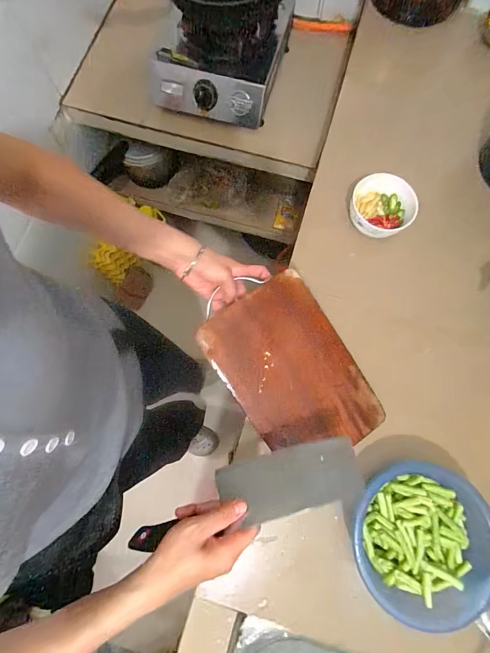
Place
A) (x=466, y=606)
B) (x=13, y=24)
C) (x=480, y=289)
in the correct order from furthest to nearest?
(x=13, y=24), (x=480, y=289), (x=466, y=606)

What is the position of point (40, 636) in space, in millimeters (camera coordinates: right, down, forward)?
(-182, 277, 282)

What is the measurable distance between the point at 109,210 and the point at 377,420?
1.542 feet

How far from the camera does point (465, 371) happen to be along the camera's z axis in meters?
0.620

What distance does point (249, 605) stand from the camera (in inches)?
17.81

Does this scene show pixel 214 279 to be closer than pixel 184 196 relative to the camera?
Yes

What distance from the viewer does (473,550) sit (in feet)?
1.455

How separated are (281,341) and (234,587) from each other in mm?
359

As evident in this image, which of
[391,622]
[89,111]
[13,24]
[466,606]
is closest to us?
[466,606]

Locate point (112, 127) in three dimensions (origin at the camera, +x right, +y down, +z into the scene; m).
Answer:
(-0.362, -0.543, 0.864)

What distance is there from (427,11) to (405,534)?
0.995 metres

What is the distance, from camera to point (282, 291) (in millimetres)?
460

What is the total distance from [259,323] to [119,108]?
769 millimetres

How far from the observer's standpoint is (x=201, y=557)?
317mm

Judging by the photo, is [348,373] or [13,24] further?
[13,24]

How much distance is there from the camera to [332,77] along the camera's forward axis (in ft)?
3.092

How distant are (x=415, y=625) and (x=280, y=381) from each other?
0.338 meters

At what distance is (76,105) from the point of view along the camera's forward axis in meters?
0.826

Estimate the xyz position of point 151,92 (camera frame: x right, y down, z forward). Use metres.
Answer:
(-0.234, -0.589, 0.794)

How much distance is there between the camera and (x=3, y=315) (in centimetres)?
18.3

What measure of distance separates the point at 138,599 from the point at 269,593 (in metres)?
0.243

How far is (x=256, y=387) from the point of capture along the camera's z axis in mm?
451

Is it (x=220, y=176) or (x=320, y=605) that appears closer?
(x=320, y=605)
